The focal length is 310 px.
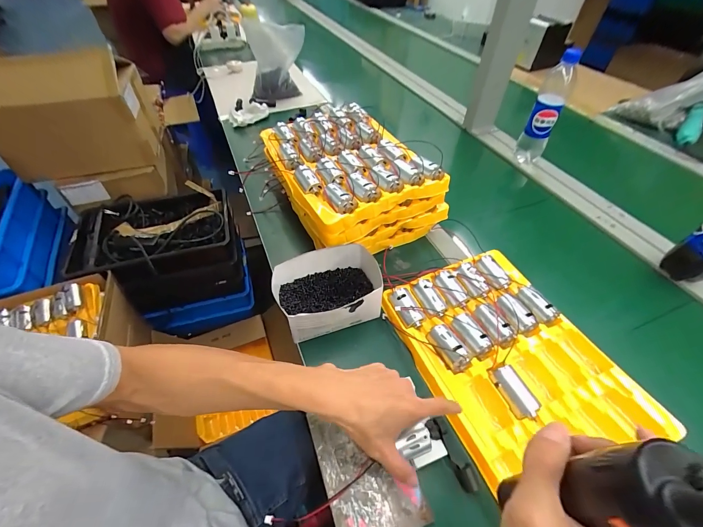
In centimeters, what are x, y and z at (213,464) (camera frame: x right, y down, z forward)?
(-21.0, 30.7, 47.5)

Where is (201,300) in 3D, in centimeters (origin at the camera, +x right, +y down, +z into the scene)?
(-48.1, 12.0, 99.6)

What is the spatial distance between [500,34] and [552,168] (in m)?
0.341

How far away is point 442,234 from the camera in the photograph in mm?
630

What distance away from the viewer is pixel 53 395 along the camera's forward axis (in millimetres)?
246

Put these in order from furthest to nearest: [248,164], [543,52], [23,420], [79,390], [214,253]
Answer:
[543,52] > [214,253] > [248,164] > [79,390] > [23,420]

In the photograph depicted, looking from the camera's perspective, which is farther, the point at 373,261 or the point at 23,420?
the point at 373,261

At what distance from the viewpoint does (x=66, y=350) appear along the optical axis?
26.1 centimetres

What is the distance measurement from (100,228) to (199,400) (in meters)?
0.812

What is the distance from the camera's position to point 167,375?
0.317 meters

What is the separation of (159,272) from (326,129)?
0.575 metres

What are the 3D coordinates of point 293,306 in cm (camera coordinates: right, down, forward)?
(-8.6, 6.4, 46.0)

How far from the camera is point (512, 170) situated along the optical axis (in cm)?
83.1

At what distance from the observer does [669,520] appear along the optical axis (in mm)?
120

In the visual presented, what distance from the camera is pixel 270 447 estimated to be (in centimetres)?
50.9

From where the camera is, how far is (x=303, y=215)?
577 millimetres

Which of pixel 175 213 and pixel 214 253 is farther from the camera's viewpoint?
pixel 175 213

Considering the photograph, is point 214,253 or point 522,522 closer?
point 522,522

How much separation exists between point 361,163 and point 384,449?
0.422m

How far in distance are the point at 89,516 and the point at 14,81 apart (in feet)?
3.206

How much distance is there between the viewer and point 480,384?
0.412m

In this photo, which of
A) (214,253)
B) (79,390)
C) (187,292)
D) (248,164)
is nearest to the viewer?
(79,390)

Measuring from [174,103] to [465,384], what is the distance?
1.381 m
